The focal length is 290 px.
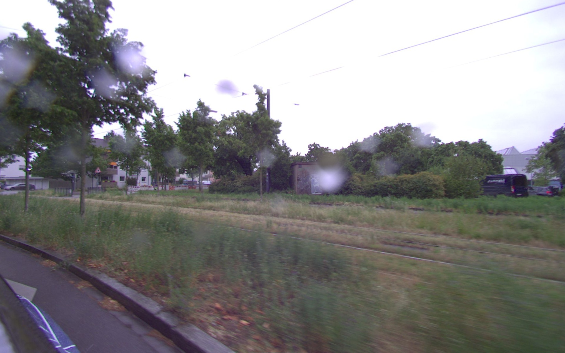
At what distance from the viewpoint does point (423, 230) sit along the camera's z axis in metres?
9.60

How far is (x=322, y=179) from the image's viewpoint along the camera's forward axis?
89.3ft

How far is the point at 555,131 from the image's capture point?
3178cm

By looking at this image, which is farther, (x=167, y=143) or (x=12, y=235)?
(x=167, y=143)

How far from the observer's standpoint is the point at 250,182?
35.1 metres

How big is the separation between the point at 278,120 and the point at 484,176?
15.5 meters

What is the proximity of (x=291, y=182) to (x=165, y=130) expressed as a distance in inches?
539

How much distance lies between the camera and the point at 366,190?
80.5 ft

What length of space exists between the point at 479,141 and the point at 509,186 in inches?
865

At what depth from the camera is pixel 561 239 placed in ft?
23.9

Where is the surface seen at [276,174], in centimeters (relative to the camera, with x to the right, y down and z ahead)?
(-18, -9, 3198)

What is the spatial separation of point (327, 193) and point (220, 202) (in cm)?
1102

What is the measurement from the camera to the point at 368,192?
24.3 m

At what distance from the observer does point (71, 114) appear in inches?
281

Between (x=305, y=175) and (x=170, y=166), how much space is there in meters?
12.9

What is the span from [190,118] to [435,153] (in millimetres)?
42950

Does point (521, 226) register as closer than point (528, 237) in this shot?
No

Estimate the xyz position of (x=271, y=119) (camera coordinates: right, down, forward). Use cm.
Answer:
(-39, -314, 1705)

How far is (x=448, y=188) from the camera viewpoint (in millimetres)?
22106

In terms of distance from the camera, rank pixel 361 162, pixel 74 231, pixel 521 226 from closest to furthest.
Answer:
pixel 74 231 → pixel 521 226 → pixel 361 162

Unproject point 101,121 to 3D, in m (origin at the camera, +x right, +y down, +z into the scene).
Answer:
(-5.04, -1.50, 8.36)

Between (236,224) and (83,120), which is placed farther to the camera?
(236,224)

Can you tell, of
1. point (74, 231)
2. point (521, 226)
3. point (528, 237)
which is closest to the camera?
point (74, 231)
